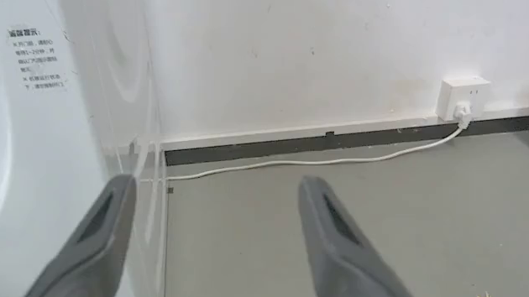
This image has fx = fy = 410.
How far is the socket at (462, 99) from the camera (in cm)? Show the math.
Physical size ≈ 10.3 cm
Edges: (438, 99), (486, 99)
Apparent size = 486 - 438 = 48 px
Depth = focal length * physical size / apparent size = 410 * 10.3 / 48 = 88.0 cm
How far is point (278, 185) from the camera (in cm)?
90.1
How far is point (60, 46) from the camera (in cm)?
29.9
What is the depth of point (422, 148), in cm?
95.8
